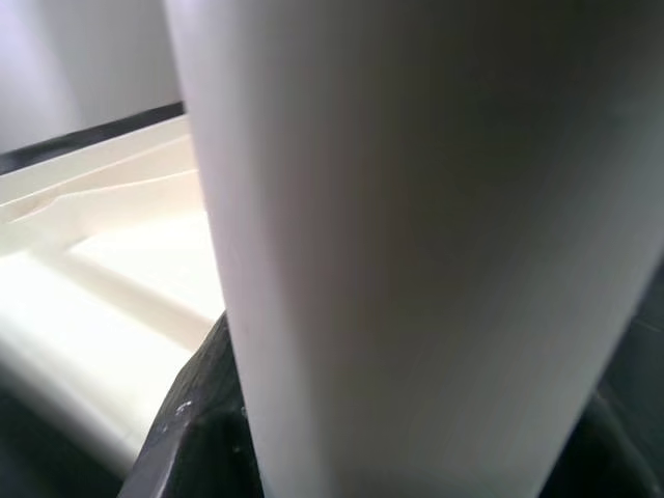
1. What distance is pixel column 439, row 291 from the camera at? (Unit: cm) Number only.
5
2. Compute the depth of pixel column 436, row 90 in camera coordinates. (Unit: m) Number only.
0.04
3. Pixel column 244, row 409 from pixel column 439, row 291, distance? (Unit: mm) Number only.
33
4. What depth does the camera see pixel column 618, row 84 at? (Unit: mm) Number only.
44
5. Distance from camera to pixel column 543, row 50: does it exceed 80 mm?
nope
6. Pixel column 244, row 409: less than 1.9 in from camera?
nope
